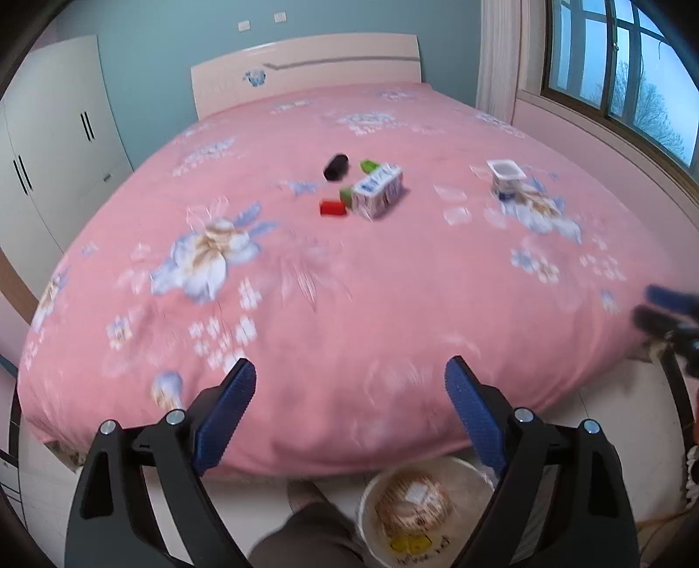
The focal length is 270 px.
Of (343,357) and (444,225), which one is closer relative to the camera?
(343,357)

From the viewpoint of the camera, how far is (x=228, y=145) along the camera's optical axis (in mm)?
800

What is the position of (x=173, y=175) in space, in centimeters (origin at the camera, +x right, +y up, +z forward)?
(-58.3, 37.5, 67.3)

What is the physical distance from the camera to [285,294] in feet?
0.991

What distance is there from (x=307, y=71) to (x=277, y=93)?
0.279 meters

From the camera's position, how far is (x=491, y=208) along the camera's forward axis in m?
0.398

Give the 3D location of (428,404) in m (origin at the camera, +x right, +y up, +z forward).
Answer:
(0.076, -0.112, 0.240)

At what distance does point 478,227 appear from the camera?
14.38 inches

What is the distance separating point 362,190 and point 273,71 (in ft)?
6.135

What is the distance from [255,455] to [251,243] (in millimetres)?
285

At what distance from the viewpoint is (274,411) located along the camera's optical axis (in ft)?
0.760

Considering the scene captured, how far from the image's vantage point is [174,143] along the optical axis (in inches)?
42.26

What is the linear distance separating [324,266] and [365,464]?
9.80 inches

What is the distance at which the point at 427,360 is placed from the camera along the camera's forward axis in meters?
0.246

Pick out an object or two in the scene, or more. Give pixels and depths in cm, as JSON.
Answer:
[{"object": "blue-and-white carton", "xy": [378, 190], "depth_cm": 38.3}, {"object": "white plastic-lined trash bin", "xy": [419, 511], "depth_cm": 49.4}, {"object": "pink flowered bedspread", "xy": [349, 271], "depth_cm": 32.5}]

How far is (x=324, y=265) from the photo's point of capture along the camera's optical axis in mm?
333

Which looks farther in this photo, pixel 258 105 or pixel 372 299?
pixel 258 105

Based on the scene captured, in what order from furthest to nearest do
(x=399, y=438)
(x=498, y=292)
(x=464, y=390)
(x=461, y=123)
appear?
(x=461, y=123), (x=498, y=292), (x=399, y=438), (x=464, y=390)
